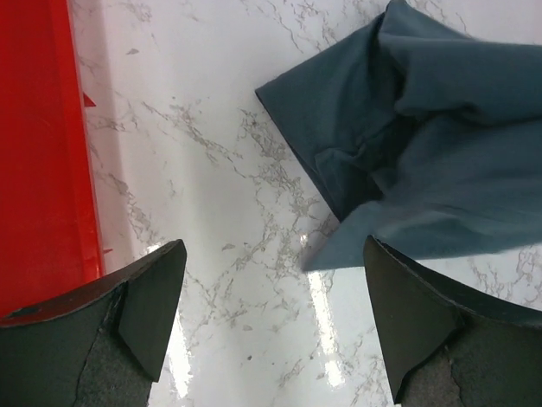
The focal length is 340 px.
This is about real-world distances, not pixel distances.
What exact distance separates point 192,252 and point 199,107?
0.156 metres

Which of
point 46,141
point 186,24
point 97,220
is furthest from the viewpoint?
point 186,24

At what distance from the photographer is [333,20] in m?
0.400

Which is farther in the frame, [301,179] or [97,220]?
[301,179]

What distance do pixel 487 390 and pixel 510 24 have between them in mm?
550

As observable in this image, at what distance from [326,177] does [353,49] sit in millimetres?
152

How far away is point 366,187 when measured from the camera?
39.3 cm

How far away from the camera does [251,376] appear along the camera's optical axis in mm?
371

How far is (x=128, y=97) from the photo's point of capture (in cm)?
35.4

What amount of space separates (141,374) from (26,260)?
0.299 meters

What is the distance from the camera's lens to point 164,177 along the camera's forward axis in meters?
0.359

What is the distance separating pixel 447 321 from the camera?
7.6cm

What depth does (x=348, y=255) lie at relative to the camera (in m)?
0.371

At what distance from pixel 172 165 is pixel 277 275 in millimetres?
165

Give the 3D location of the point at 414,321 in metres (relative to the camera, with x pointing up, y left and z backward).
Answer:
(-0.034, -0.041, -0.095)

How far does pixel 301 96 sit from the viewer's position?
385 mm

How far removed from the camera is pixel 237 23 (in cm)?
37.8

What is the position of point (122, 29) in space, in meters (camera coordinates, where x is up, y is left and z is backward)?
(0.181, 0.156, -0.355)

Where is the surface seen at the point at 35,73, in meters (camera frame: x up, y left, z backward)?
(0.128, 0.232, -0.335)

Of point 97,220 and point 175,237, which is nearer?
point 97,220

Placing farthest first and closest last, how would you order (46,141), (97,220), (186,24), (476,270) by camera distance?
(476,270), (186,24), (46,141), (97,220)

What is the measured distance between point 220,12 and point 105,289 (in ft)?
1.209
